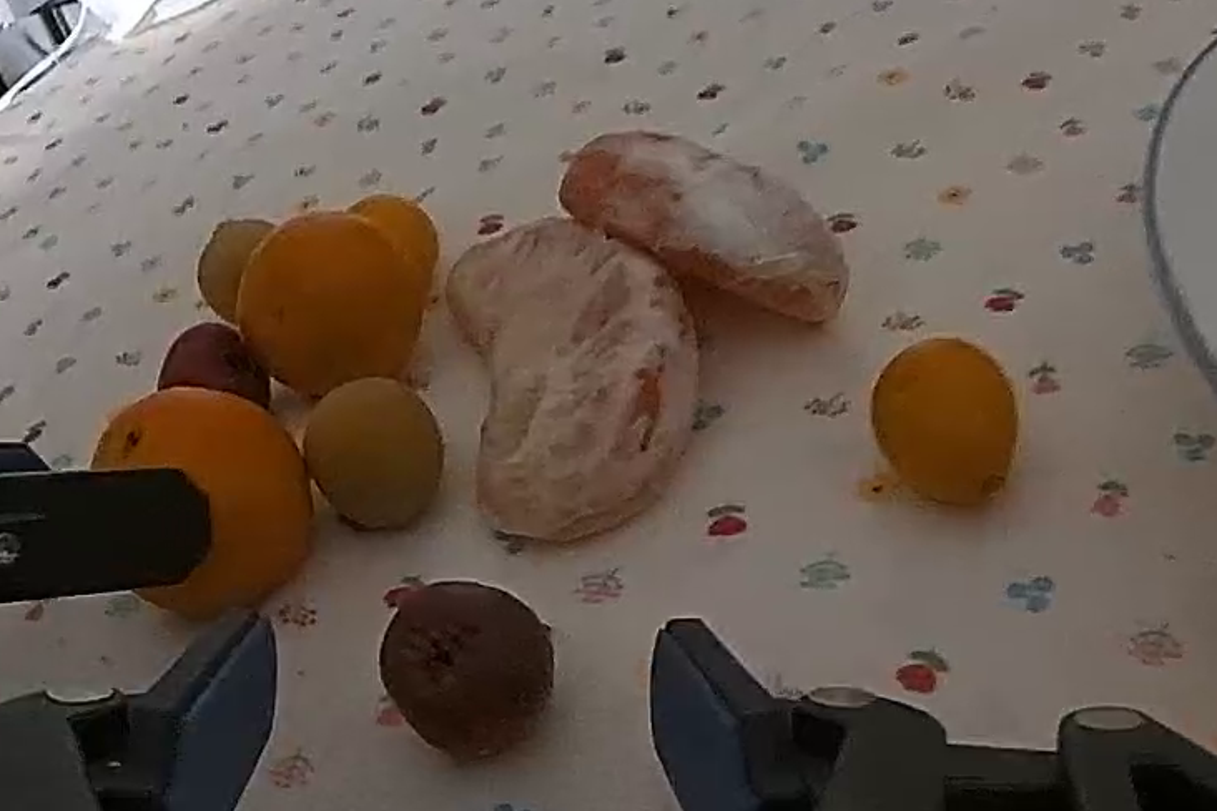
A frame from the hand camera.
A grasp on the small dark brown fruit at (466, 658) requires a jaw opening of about 1.0 inches.
